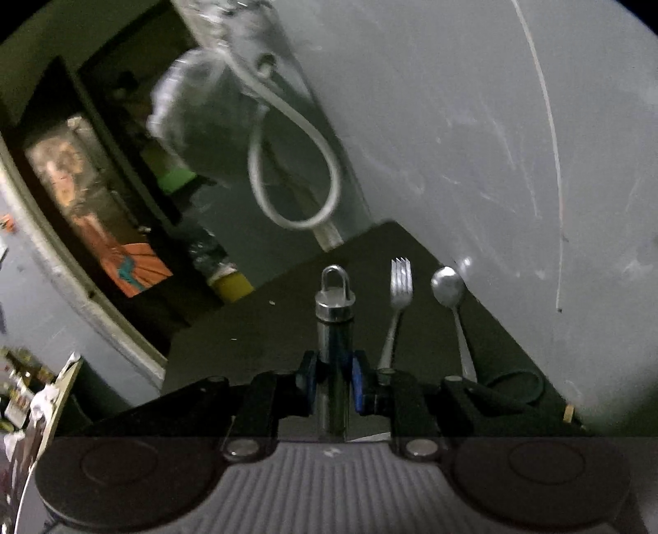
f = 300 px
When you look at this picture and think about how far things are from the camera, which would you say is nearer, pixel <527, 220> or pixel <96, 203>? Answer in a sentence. Comparing how far pixel <527, 220> and pixel <96, 203> are from the camera, the nearer is pixel <527, 220>.
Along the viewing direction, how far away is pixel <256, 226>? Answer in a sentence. Pixel <256, 226> has a depth from the camera of 42.4 inches.
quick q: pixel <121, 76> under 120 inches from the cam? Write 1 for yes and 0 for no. 1
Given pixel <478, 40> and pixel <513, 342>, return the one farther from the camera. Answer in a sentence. As for pixel <478, 40> and pixel <513, 342>, the farther away is pixel <513, 342>.
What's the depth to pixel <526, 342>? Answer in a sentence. From the viewpoint of this photo, pixel <526, 342> is 8.6 inches away.
